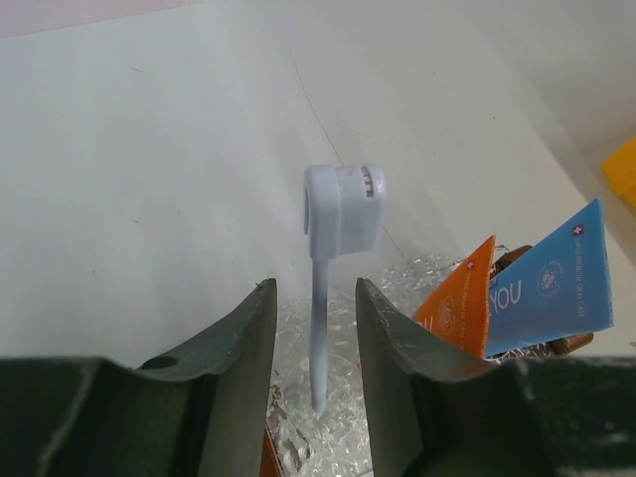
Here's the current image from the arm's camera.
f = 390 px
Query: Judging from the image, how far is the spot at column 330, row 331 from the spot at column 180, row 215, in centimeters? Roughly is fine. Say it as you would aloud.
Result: fifteen centimetres
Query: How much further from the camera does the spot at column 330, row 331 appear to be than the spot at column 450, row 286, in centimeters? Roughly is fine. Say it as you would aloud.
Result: thirteen centimetres
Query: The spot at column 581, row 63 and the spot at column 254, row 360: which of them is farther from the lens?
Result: the spot at column 581, row 63
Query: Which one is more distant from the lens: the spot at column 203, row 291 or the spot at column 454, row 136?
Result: the spot at column 454, row 136
